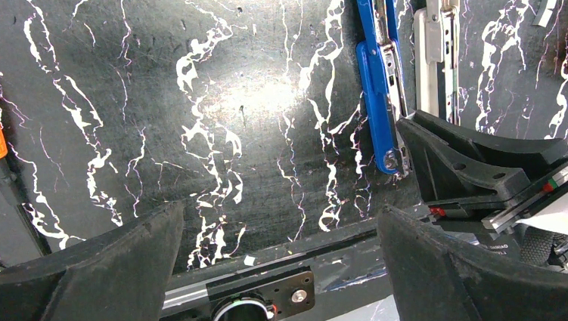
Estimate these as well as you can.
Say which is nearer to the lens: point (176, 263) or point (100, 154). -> Point (100, 154)
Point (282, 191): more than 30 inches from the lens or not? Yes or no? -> No
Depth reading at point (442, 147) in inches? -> 9.8 inches
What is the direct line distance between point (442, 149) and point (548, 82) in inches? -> 11.3 inches
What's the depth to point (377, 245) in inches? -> 17.1 inches
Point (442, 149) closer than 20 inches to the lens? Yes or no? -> Yes
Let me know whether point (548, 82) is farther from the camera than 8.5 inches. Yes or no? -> Yes
